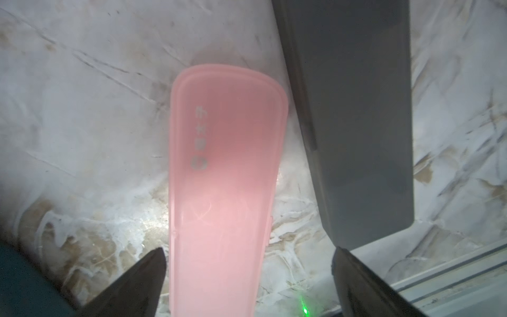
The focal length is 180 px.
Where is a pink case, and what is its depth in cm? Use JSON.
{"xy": [228, 102], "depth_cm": 11.3}
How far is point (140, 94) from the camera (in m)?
0.118
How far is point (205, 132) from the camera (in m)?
0.116
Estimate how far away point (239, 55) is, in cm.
11.9
